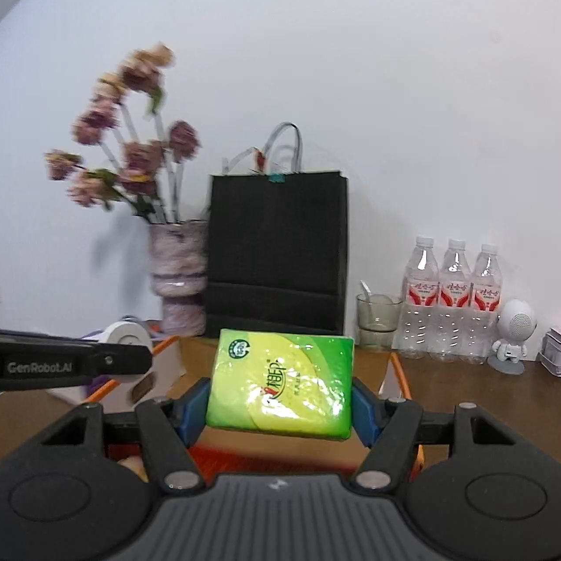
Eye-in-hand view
Width-wise, the green tissue pack comes in at 6cm.
By my estimate, the green tissue pack is 13cm from the camera.
